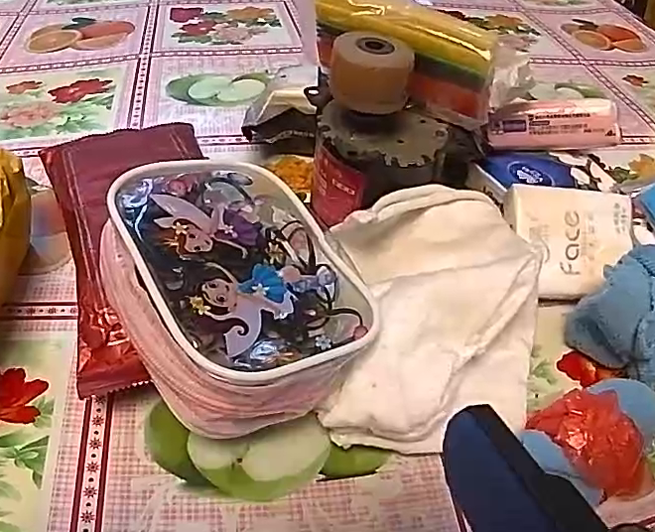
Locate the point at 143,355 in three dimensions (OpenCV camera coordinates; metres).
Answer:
(-0.056, 0.028, 0.180)

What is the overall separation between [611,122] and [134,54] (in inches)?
12.94

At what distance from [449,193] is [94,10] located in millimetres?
400

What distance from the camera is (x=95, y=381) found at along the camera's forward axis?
19.2 cm

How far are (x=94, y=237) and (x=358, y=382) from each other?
12.2 cm

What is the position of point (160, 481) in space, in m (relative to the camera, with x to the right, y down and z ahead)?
(-0.052, 0.071, 0.185)

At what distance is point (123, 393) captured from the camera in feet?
0.68

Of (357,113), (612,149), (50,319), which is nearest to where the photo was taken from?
(50,319)

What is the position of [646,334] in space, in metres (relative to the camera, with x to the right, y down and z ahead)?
(0.126, 0.027, 0.215)

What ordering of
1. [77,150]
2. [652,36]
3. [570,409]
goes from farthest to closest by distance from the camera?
[652,36], [77,150], [570,409]

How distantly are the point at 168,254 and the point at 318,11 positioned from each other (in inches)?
5.20

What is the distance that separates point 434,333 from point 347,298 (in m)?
0.03

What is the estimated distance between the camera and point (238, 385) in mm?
165

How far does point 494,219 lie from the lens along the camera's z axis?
25.0cm

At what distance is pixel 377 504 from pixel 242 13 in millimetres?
430

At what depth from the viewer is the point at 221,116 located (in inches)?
13.92

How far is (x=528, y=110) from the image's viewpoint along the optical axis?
0.31m

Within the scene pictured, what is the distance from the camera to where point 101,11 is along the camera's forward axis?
0.48m

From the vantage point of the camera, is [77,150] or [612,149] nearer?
[77,150]

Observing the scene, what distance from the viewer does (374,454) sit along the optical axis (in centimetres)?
20.3

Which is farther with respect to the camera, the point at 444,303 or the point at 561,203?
the point at 561,203

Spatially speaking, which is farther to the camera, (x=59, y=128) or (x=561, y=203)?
(x=59, y=128)

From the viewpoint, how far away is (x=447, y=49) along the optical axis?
233 mm
